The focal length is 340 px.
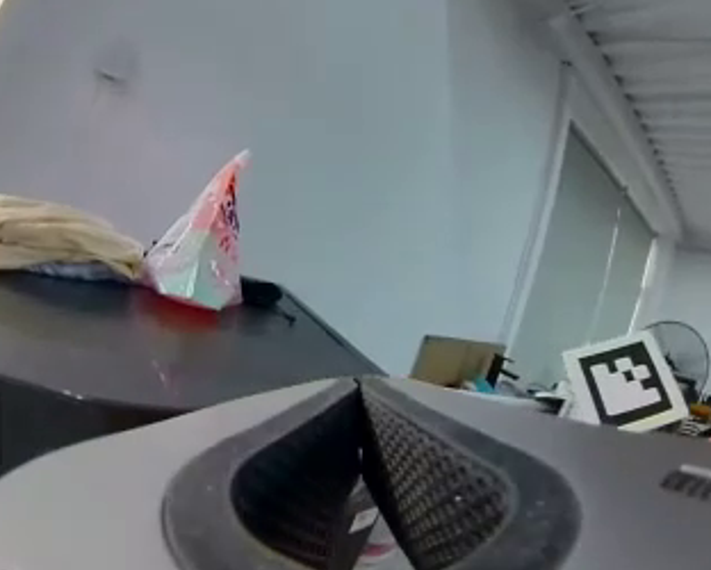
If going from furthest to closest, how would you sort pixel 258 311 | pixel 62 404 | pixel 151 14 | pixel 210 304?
pixel 151 14
pixel 258 311
pixel 210 304
pixel 62 404

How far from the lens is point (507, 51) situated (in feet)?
4.358

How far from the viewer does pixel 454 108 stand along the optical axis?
1252mm

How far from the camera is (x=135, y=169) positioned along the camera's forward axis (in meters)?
0.780

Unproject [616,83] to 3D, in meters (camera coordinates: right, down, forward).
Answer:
(1.884, -1.354, 1.814)

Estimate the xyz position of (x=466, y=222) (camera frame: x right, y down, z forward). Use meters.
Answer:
(0.488, -0.267, 1.451)

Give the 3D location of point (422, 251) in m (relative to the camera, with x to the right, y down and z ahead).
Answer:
(0.270, -0.129, 1.361)

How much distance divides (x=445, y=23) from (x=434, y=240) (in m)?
0.908

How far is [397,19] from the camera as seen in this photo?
1.010 metres

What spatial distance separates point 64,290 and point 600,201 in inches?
131.10

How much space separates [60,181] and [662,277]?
5.930 m

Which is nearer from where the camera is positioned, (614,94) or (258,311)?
(258,311)

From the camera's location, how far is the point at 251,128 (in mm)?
899

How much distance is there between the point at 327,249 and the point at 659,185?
3708 millimetres

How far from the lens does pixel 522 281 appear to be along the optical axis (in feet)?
5.832

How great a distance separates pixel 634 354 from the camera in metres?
0.199

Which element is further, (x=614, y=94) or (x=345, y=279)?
(x=614, y=94)

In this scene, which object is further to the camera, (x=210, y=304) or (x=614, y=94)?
(x=614, y=94)

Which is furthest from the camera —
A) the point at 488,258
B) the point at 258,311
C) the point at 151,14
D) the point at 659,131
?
the point at 659,131

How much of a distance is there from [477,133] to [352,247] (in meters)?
0.777

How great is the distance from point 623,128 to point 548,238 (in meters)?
1.142

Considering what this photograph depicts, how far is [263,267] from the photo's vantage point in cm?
104.2

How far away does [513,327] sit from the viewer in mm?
1819
